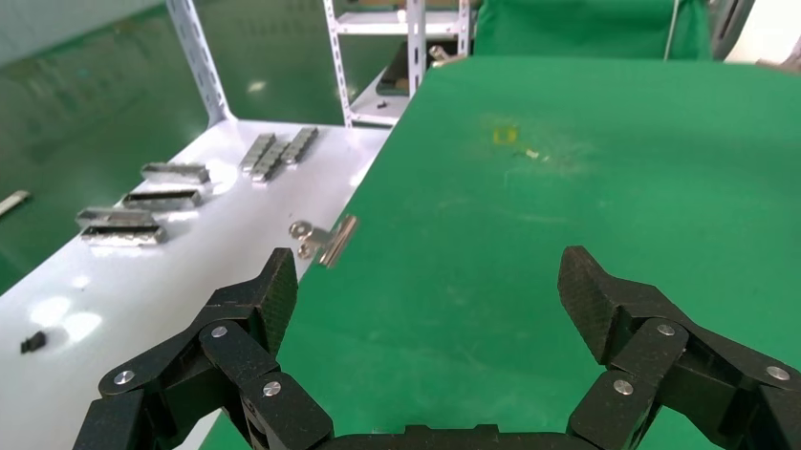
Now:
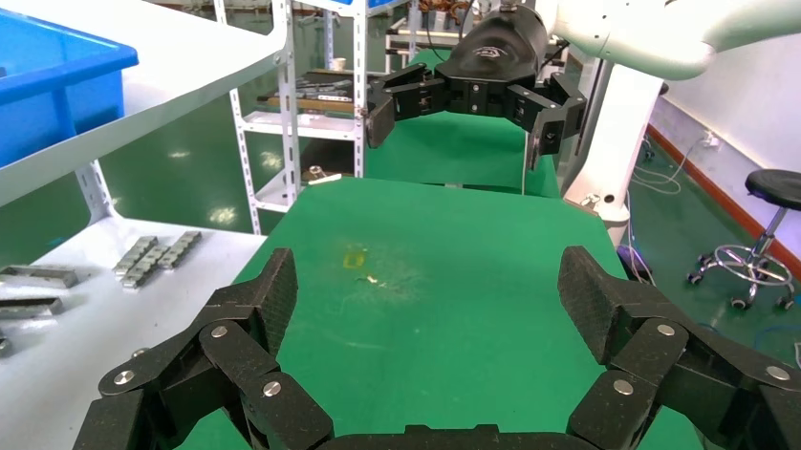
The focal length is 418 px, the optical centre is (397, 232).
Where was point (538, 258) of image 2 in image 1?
[738, 126]
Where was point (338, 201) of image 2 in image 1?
[472, 79]
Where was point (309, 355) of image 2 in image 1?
[479, 229]
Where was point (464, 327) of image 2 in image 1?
[660, 200]
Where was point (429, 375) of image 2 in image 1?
[631, 250]
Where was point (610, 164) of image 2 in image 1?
[775, 42]
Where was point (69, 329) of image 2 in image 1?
[210, 219]
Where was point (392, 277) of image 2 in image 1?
[555, 151]
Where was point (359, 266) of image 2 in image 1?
[512, 141]
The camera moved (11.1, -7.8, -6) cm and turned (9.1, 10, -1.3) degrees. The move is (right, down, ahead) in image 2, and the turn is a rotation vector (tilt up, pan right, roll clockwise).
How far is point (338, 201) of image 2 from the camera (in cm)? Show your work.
In image 1: (472, 79)
Lens distortion: small
Without the rotation = (472, 79) rotated by (-9.1, -10, 1.3) degrees = (399, 153)
Disparity in x = 399 − 338 = 61 px
Pixels from centre = 399 − 397 = 2 px
Depth = (focal length × move right − pixels from centre × move ahead) ÷ disparity = (418 × 11.1 − 2 × (-6)) ÷ 61 = (4639.8 − (-12)) ÷ 61 = 4651.8 ÷ 61 = 76.3 cm
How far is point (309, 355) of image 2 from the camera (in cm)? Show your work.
In image 1: (479, 229)
Lens distortion: small
Without the rotation = (479, 229) rotated by (-9.1, -10, 1.3) degrees = (405, 297)
Disparity in x = 405 − 309 = 96 px
Pixels from centre = 405 − 397 = 8 px
Depth = (focal length × move right − pixels from centre × move ahead) ÷ disparity = (418 × 11.1 − 8 × (-6)) ÷ 96 = (4639.8 − (-48)) ÷ 96 = 4687.8 ÷ 96 = 48.8 cm
